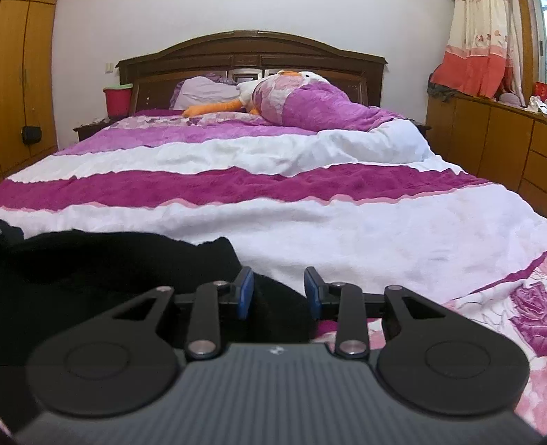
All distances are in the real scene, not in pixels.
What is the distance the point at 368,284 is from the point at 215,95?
161.8 cm

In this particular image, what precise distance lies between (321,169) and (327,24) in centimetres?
172.1

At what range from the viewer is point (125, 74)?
61.63 inches

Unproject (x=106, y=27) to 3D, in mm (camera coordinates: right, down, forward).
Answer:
(-1432, -1620, 1353)

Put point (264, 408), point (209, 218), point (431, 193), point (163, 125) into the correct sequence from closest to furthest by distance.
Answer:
point (264, 408) < point (209, 218) < point (431, 193) < point (163, 125)

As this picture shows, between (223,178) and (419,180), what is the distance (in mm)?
376

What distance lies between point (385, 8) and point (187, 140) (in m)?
1.930

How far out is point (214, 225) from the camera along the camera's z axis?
0.288m

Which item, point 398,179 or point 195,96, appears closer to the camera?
point 398,179

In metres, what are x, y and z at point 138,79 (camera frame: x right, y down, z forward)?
(-1.055, -1.090, 1.571)

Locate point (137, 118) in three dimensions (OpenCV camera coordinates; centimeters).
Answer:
(-82.9, -62.1, 132.3)

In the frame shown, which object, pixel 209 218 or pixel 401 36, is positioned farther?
pixel 401 36

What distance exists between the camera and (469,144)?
130.5 cm

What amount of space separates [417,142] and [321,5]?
1.596 metres

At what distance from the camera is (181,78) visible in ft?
5.141

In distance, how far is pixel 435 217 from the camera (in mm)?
306

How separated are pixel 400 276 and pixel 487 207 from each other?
0.253 meters

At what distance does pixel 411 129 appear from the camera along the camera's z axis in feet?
2.046

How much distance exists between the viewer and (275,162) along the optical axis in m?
0.506

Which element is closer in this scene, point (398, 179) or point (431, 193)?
point (431, 193)

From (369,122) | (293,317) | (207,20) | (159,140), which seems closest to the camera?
(293,317)

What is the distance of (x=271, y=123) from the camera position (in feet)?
3.063

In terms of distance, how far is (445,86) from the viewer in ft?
4.751
